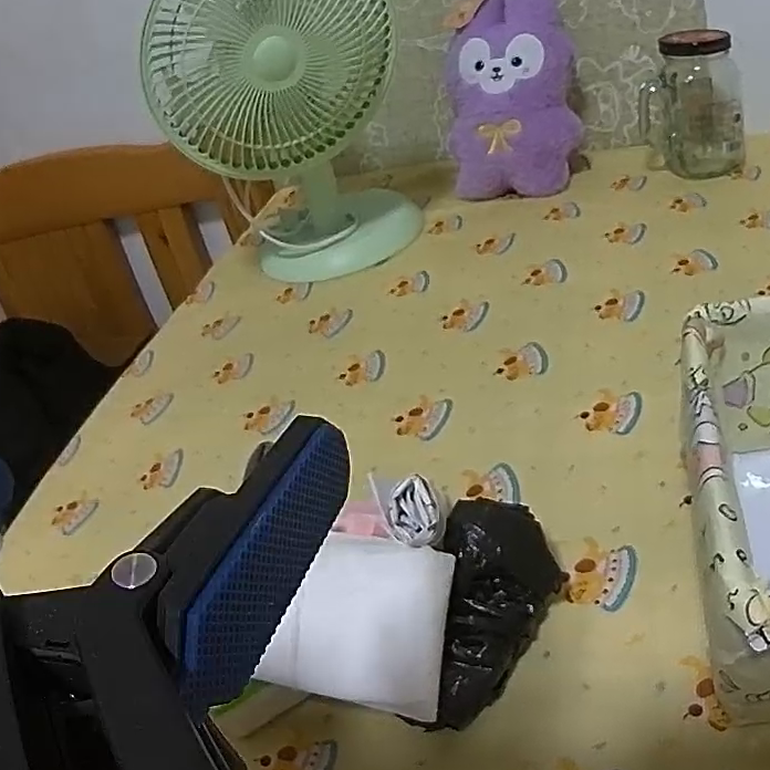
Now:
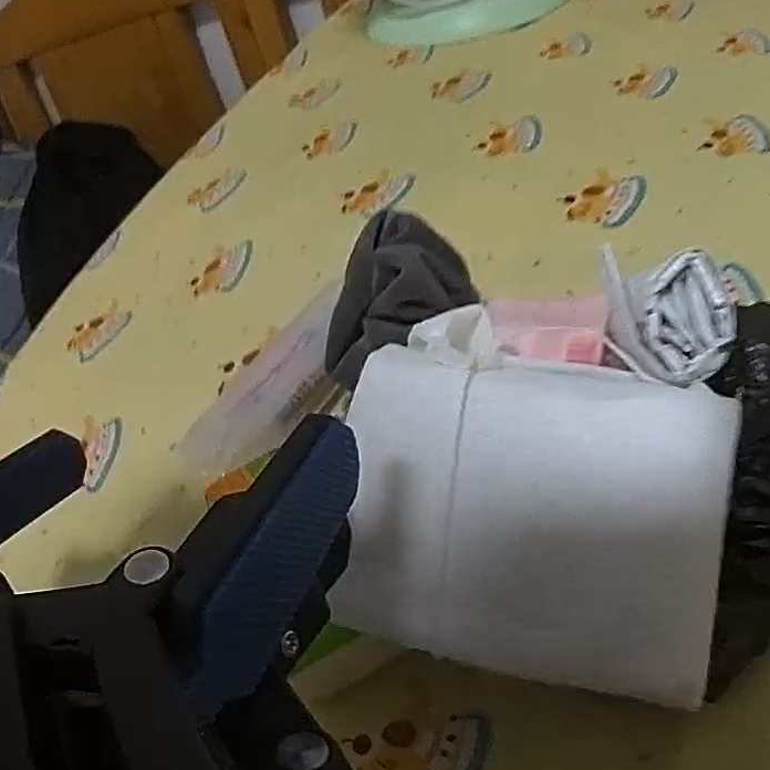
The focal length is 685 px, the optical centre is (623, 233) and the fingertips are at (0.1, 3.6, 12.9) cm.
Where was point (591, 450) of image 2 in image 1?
[366, 584]
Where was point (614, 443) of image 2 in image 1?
[377, 580]
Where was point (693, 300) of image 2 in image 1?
[416, 501]
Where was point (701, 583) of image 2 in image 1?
[427, 660]
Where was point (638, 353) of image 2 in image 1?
[391, 530]
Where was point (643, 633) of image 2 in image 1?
[393, 686]
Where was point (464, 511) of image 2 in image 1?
[306, 616]
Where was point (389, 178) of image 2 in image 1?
[277, 403]
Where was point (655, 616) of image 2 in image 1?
[399, 677]
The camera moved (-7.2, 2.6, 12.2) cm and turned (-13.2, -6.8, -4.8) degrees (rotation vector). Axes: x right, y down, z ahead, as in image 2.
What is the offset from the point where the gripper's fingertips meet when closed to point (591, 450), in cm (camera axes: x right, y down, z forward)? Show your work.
In image 1: (366, 584)
Lens distortion: too large to triangulate
Depth by eye ≈ 13.4 cm
Right of the camera ≈ -0.7 cm
Down from the camera ≈ 4.4 cm
From the fingertips = (right, down, depth) − fingertips = (-0.7, 4.4, 13.4) − (0.1, 3.6, 12.9) = (-0.8, 0.8, 0.5) cm
Is that point where the fingertips would close? yes
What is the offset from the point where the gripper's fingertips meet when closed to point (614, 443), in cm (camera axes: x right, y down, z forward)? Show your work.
In image 1: (377, 580)
Lens distortion: too large to triangulate
Depth by eye ≈ 13.5 cm
Right of the camera ≈ -0.2 cm
Down from the camera ≈ 4.3 cm
From the fingertips = (right, down, depth) − fingertips = (-0.2, 4.3, 13.5) − (0.1, 3.6, 12.9) = (-0.3, 0.7, 0.6) cm
Is that point where the fingertips would close? yes
